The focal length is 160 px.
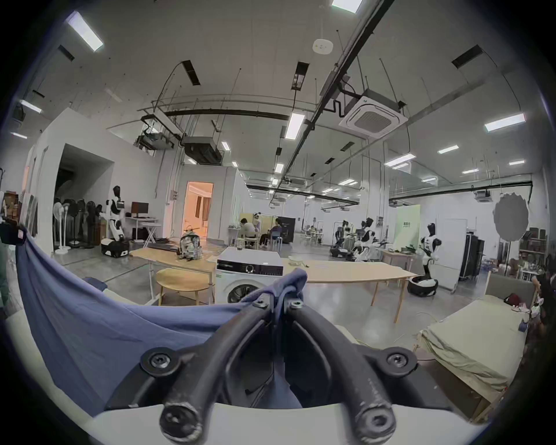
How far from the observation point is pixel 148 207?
454.5cm

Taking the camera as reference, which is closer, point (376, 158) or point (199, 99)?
point (199, 99)

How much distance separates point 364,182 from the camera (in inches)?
245.39

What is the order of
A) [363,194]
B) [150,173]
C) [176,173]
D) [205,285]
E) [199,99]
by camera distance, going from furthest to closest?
[363,194], [176,173], [150,173], [199,99], [205,285]

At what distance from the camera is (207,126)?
20.962 feet

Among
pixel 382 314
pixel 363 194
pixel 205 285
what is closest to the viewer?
pixel 205 285

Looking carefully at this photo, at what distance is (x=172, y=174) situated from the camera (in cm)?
524.5

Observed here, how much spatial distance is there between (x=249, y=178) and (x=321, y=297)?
7.76 m

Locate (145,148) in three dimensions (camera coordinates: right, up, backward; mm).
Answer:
(-5018, 2795, -4498)

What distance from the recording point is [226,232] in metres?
6.14

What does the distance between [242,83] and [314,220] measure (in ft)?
22.10

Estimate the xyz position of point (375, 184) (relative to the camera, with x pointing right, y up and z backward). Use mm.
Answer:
(4010, 1568, -5905)

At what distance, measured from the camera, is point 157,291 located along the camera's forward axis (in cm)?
181.2

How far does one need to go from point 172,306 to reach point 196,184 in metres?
5.74

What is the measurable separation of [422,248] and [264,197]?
7.43m

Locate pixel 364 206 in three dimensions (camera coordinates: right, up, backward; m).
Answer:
(3.545, 0.675, -6.168)

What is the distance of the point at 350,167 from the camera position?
24.094ft

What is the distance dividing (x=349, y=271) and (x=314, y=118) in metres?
3.40

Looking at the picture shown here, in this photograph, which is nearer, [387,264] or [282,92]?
[387,264]

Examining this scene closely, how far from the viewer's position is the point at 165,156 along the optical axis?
16.534ft

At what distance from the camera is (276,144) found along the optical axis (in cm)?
811.2

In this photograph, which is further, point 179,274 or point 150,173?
point 150,173

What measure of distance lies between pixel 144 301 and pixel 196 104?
604.5 cm
